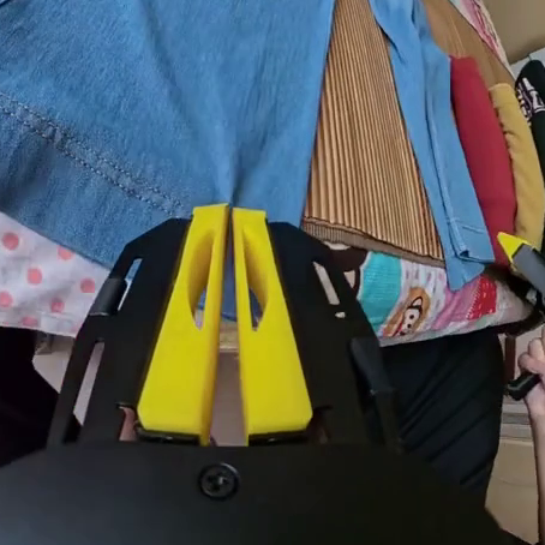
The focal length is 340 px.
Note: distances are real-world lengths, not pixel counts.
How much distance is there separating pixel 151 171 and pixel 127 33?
10.5cm

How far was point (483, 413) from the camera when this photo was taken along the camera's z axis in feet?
1.634

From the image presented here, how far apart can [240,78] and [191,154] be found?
0.087 meters

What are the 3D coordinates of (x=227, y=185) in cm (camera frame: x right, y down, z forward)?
(-3.0, -5.7, 21.8)

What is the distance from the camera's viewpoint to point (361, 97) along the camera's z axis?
35.6 centimetres

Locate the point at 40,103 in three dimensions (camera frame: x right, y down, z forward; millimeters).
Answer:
(-130, -92, 146)

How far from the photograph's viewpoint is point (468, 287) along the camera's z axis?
0.465 meters

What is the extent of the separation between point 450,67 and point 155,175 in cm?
63.2

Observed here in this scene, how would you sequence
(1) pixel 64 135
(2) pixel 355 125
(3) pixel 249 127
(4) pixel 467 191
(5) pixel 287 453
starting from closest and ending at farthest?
(5) pixel 287 453, (1) pixel 64 135, (3) pixel 249 127, (2) pixel 355 125, (4) pixel 467 191

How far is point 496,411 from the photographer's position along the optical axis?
1.661 feet

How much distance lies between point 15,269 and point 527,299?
936 mm

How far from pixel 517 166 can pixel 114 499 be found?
667 mm

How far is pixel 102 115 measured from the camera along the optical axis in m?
0.172

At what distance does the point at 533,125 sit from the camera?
1.594ft

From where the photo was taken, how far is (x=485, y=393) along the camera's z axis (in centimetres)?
52.1

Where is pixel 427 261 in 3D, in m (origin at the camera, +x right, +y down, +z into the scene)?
(0.191, -0.010, 0.396)

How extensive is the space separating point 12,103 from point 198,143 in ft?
0.395

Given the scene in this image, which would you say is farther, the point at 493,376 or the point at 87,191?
the point at 493,376

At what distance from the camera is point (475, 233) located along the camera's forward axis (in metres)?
0.463

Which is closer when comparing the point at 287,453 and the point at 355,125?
the point at 287,453

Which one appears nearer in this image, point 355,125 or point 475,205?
point 355,125

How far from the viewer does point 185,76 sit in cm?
20.8

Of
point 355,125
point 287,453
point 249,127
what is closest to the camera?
point 287,453
